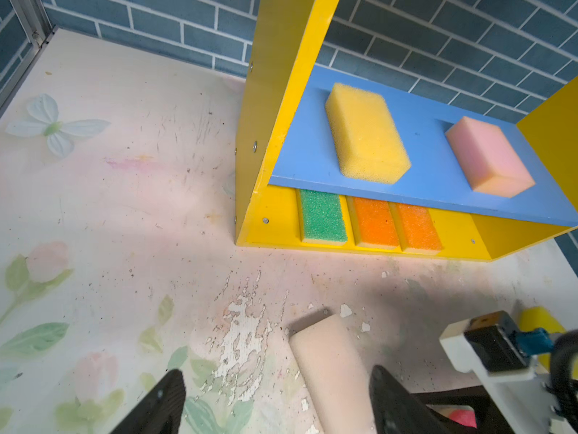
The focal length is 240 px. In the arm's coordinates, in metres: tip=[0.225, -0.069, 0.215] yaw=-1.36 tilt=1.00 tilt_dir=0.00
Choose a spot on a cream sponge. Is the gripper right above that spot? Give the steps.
Cream sponge: pixel (331, 361)
Where the gripper would land: (214, 381)
Error right in the picture ≈ 0.144 m
Error up in the picture ≈ 0.019 m
Picture right, in the arm's axes = (cos(yaw), sin(yaw)) = (cos(-1.36), sin(-1.36)) = (0.209, -0.978)
Picture up, in the arm's axes = (-sin(yaw), cos(yaw)) = (0.978, 0.209)
Move = error right · picture right + error up · picture up = 0.144 · (0.209, -0.978) + 0.019 · (0.978, 0.209) = (0.049, -0.137) m
New position = tip + move = (0.225, -0.069) + (0.049, -0.137) = (0.274, -0.206) m
Length of the move = √(0.049² + (-0.137)²) = 0.145 m
Lined up (within 0.02 m)? 0.145 ≥ 0.02, so no
